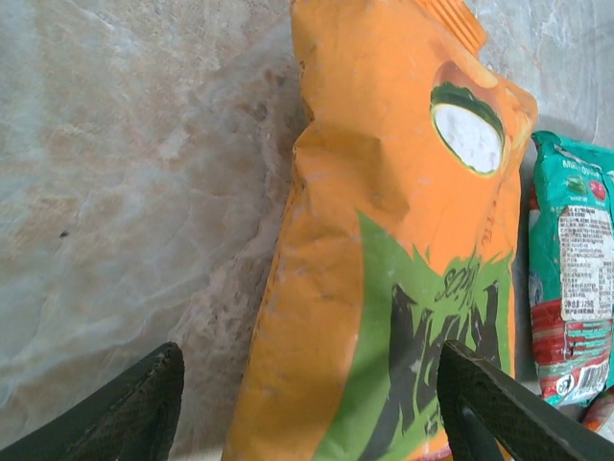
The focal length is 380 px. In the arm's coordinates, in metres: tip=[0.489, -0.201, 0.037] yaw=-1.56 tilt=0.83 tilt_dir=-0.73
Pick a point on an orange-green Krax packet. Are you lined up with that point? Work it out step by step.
Orange-green Krax packet: at (384, 241)
Spot straight below the gripper: (311, 362)
Gap right in the image ≈ 0.007 m
Gap up in the image ≈ 0.030 m
Image right, in the arm's axes = (cos(yaw), sin(yaw)) = (cos(-1.56), sin(-1.56)) = (0.011, -1.000)
Image up, in the arm's axes = (-sin(yaw), cos(yaw)) = (1.000, 0.011)
Move = gap right × image right + gap up × image up = 0.007 × (0.011, -1.000) + 0.030 × (1.000, 0.011) = (0.030, -0.007) m
New position = tip + move = (0.489, -0.201) + (0.030, -0.007) = (0.519, -0.208) m
Distance to move = √(0.030² + (-0.007)²) = 0.031 m
Lined up (within 0.02 m)? 0.031 ≥ 0.02, so no
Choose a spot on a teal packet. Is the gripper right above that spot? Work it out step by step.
Teal packet: at (576, 279)
Spot straight below the gripper: (311, 362)
Gap right in the image ≈ 0.165 m
Gap up in the image ≈ 0.017 m
Image right, in the arm's axes = (cos(yaw), sin(yaw)) = (cos(-1.56), sin(-1.56)) = (0.011, -1.000)
Image up, in the arm's axes = (-sin(yaw), cos(yaw)) = (1.000, 0.011)
Move = gap right × image right + gap up × image up = 0.165 × (0.011, -1.000) + 0.017 × (1.000, 0.011) = (0.019, -0.165) m
New position = tip + move = (0.489, -0.201) + (0.019, -0.165) = (0.508, -0.366) m
Distance to move = √(0.019² + (-0.165)²) = 0.166 m
Lined up (within 0.02 m)? 0.166 ≥ 0.02, so no
